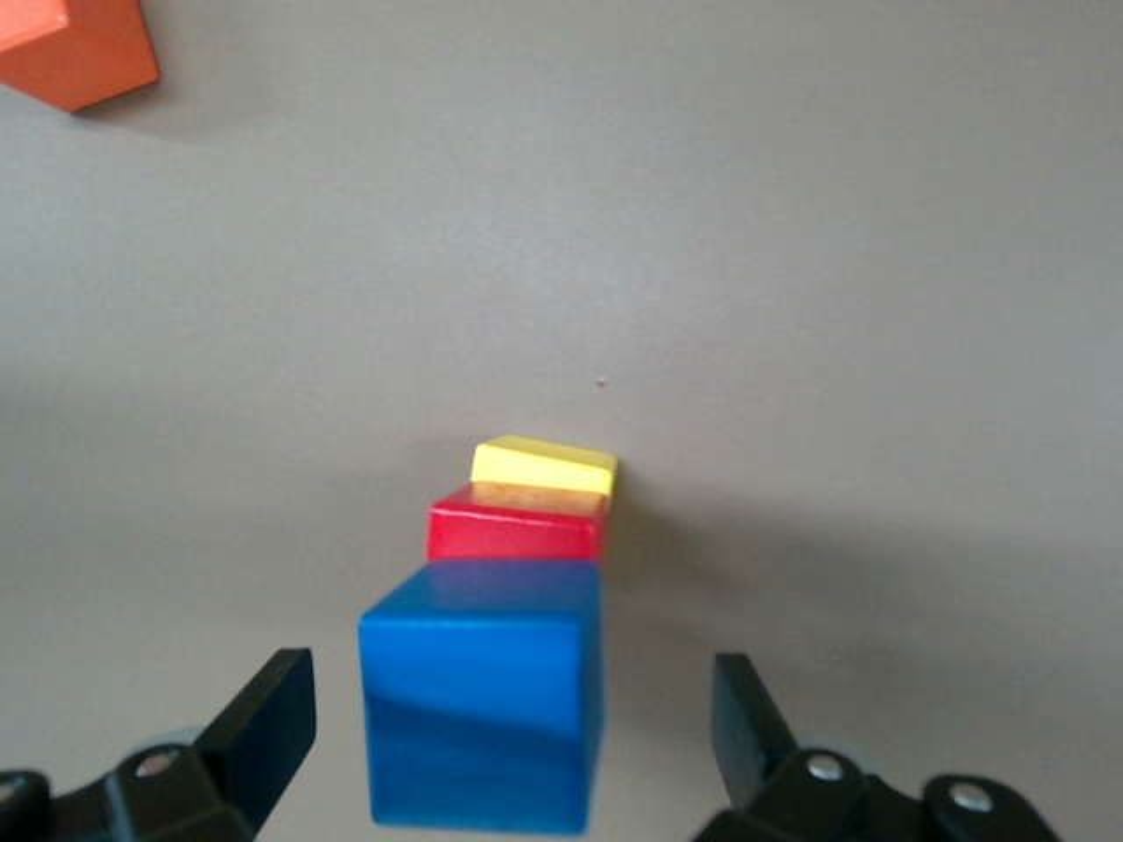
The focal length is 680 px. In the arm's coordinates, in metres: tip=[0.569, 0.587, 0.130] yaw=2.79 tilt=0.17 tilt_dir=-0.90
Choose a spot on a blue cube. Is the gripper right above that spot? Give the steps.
Blue cube: at (481, 716)
Going straight down, the gripper lands at: (521, 670)
Gap right in the image ~ -0.002 m
Gap up in the image ~ 0.002 m
Image right, in the arm's axes = (cos(yaw), sin(yaw)) = (cos(2.79), sin(2.79)) = (-0.939, 0.344)
Image up, in the arm's axes = (-sin(yaw), cos(yaw)) = (-0.344, -0.939)
Move = gap right * image right + gap up * image up = -0.002 * (-0.939, 0.344) + 0.002 * (-0.344, -0.939) = (0.001, -0.003) m
Goal = tip + move = (0.569, 0.587) + (0.001, -0.003) = (0.570, 0.584) m
Distance to move = sqrt(0.001**2 + (-0.003)**2) = 0.003 m
Lined up (within 0.02 m)? 0.003 < 0.02, so yes
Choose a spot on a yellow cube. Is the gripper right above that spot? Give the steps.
Yellow cube: at (543, 463)
Going straight down, the gripper lands at: (521, 670)
Gap right in the image ~ -0.008 m (as if seen from straight overhead; perspective puts the point's pixel right of the landing spot)
Gap up in the image ~ 0.044 m
Image right, in the arm's axes = (cos(yaw), sin(yaw)) = (cos(2.79), sin(2.79)) = (-0.939, 0.344)
Image up, in the arm's axes = (-sin(yaw), cos(yaw)) = (-0.344, -0.939)
Move = gap right * image right + gap up * image up = -0.008 * (-0.939, 0.344) + 0.044 * (-0.344, -0.939) = (-0.008, -0.044) m
Goal = tip + move = (0.569, 0.587) + (-0.008, -0.044) = (0.561, 0.543) m
Distance to move = sqrt((-0.008)**2 + (-0.044)**2) = 0.045 m
Lined up (within 0.02 m)? 0.045 >= 0.02, so no
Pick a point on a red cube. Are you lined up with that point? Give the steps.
Red cube: at (513, 525)
Going straight down, the gripper lands at: (521, 670)
Gap right in the image ~ -0.007 m
Gap up in the image ~ 0.031 m
Image right, in the arm's axes = (cos(yaw), sin(yaw)) = (cos(2.79), sin(2.79)) = (-0.939, 0.344)
Image up, in the arm's axes = (-sin(yaw), cos(yaw)) = (-0.344, -0.939)
Move = gap right * image right + gap up * image up = -0.007 * (-0.939, 0.344) + 0.031 * (-0.344, -0.939) = (-0.004, -0.032) m
Goal = tip + move = (0.569, 0.587) + (-0.004, -0.032) = (0.565, 0.555) m
Distance to move = sqrt((-0.004)**2 + (-0.032)**2) = 0.032 m
Lined up (within 0.02 m)? 0.032 >= 0.02, so no
